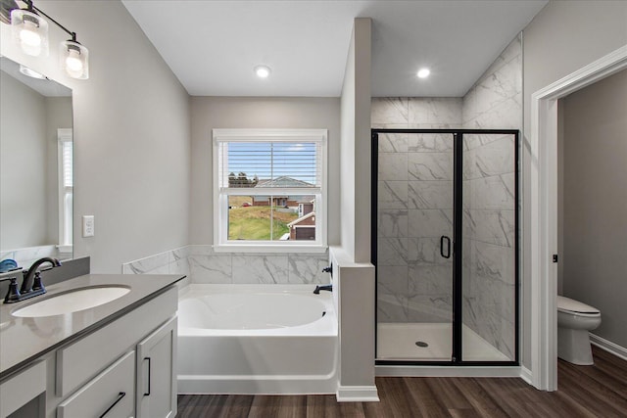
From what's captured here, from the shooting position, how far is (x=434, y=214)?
8.35ft

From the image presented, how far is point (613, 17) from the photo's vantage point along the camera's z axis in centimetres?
150

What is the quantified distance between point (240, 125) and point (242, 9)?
1.30 m

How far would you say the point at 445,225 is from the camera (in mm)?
2439

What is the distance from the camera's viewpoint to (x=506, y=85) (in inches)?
93.0

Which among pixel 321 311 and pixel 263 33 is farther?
pixel 321 311

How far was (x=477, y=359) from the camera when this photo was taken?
225 centimetres

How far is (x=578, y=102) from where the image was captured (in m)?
2.87

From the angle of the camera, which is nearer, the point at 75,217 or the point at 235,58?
the point at 75,217

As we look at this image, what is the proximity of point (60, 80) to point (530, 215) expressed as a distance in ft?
9.59

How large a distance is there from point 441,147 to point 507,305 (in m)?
1.36

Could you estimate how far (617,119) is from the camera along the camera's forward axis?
8.36ft

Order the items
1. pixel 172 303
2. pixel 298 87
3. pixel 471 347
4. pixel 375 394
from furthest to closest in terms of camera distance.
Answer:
pixel 298 87 > pixel 471 347 > pixel 375 394 > pixel 172 303

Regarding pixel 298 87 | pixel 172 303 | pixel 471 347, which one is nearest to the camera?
pixel 172 303

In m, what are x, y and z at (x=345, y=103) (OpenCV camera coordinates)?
(0.28, -0.94, 2.61)

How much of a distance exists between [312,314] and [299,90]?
2208 millimetres

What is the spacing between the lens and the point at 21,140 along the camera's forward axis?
4.04 feet

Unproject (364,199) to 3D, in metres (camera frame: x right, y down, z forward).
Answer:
(0.35, -0.07, 2.01)

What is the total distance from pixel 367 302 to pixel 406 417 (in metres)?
0.68

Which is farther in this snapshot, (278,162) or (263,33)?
(278,162)

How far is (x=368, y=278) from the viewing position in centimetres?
192

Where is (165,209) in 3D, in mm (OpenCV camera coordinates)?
(-1269, 8, 2512)

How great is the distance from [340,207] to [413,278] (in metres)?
0.98
